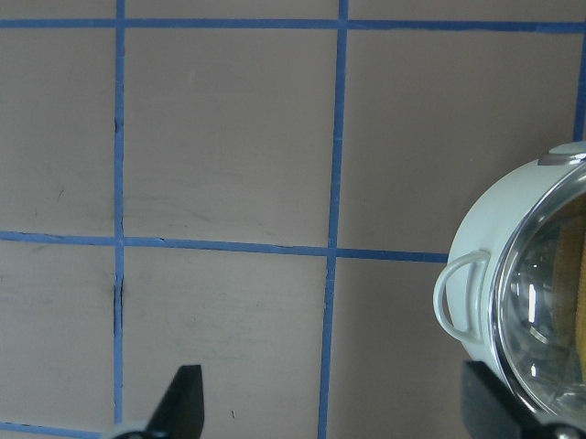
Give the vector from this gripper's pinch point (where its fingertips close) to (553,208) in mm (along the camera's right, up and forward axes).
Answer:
(177, 66, 151)

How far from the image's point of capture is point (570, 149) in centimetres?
34.6

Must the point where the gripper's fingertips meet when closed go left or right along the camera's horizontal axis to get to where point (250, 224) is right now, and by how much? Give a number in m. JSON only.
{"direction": "left", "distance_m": 0.063}

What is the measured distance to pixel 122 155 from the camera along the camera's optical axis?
0.47m

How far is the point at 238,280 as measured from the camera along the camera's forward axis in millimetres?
470

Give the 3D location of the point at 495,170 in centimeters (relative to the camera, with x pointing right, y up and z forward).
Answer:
(20.4, 5.0, 43.5)

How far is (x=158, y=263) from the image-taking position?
47.7 cm

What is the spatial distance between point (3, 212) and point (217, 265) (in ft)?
0.85

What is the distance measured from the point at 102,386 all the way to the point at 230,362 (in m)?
0.16

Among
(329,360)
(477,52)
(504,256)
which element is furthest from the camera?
(329,360)

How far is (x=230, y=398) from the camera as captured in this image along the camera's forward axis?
483mm

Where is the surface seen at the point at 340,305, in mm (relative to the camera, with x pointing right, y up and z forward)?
(47, -94, 462)

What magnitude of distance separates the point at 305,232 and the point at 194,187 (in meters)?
0.13

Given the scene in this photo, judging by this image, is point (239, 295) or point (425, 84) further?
point (239, 295)

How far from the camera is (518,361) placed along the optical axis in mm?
327

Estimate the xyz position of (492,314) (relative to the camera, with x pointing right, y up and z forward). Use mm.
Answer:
(145, -71, 314)

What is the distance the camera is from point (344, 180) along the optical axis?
45.0cm

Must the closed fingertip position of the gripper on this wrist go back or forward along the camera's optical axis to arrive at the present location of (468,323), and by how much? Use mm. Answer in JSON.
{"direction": "forward", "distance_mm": 182}

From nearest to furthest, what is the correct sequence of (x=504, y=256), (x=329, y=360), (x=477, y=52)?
(x=504, y=256)
(x=477, y=52)
(x=329, y=360)

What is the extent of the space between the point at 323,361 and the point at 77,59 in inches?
16.95

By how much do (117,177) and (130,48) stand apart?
0.14 metres

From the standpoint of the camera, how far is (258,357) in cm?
47.6

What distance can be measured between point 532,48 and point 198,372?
44.7 centimetres

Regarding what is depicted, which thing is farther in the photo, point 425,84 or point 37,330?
point 37,330

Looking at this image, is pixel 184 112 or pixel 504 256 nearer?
pixel 504 256

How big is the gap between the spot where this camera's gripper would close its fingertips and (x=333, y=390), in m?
0.34

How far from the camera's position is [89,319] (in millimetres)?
491
